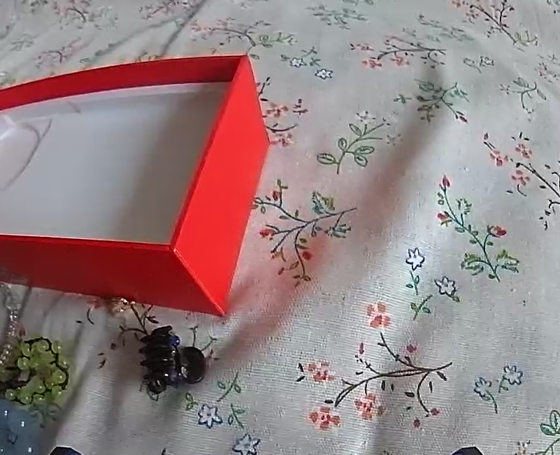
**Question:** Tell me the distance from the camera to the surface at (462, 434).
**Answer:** 14.0 cm

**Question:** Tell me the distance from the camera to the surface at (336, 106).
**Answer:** 23.0 cm

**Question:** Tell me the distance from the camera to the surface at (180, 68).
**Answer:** 17.9 cm

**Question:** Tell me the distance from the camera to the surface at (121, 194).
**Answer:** 16.6 cm

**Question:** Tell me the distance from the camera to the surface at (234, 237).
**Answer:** 17.9 cm

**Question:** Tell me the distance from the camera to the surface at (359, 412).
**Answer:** 15.3 cm

